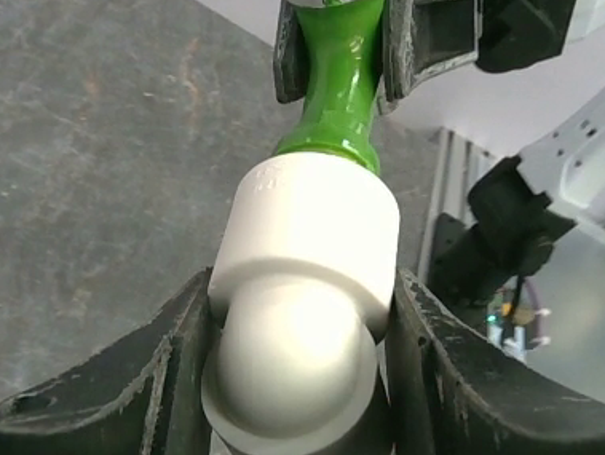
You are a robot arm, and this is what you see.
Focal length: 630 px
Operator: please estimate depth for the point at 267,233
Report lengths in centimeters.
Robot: Estimated at 11.8 cm.
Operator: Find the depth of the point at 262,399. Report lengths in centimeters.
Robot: About 10.9 cm from the camera.
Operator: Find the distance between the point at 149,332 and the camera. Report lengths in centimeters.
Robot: Estimated at 10.5 cm.
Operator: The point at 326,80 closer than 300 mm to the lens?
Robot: Yes.
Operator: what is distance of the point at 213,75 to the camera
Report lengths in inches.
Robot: About 27.7 in from the camera.
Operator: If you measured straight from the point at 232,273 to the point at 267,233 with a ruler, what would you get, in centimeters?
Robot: Looks like 1.0 cm.
